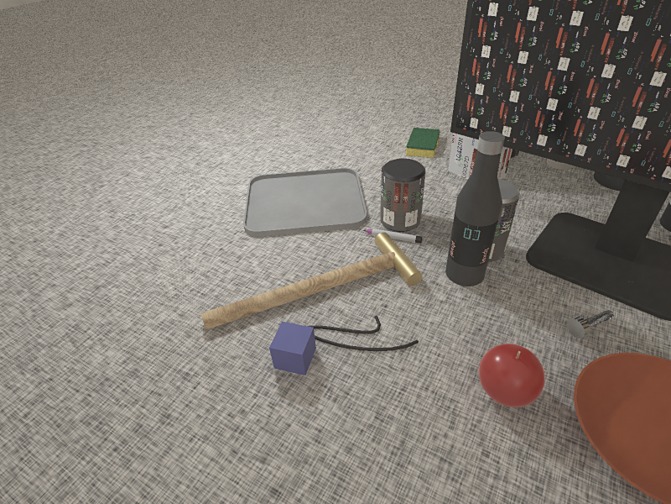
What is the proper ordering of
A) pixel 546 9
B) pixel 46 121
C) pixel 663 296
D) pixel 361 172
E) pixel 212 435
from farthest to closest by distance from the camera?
1. pixel 46 121
2. pixel 361 172
3. pixel 663 296
4. pixel 546 9
5. pixel 212 435

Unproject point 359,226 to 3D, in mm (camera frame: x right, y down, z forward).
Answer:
(44, -47, 787)

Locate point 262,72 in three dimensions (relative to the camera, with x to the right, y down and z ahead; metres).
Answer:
(-0.251, -0.611, 1.473)

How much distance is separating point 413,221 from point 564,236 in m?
0.251

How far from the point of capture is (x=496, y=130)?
27.15 inches

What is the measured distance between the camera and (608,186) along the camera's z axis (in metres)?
0.841

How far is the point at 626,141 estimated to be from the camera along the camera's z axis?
0.580 metres

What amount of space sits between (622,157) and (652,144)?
0.122 feet

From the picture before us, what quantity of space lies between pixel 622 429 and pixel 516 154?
62.5 centimetres

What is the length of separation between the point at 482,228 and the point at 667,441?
0.309 metres

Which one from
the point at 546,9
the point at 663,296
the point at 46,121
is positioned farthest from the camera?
the point at 46,121

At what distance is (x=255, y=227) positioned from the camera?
0.798m

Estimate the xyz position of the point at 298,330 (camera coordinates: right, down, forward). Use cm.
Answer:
(-4.8, 10.1, 55.5)

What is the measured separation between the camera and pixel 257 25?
198.2 cm

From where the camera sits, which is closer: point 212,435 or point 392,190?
point 212,435

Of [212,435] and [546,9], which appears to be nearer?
[212,435]

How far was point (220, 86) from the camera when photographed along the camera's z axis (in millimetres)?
1392

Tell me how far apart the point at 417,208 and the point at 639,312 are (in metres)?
0.355

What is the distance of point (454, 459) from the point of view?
465 millimetres

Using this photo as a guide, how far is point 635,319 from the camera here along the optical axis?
0.597m

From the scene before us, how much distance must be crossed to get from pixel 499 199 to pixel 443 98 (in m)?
0.750

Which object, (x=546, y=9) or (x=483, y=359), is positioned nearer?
(x=483, y=359)

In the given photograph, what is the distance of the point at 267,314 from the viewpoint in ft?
2.090
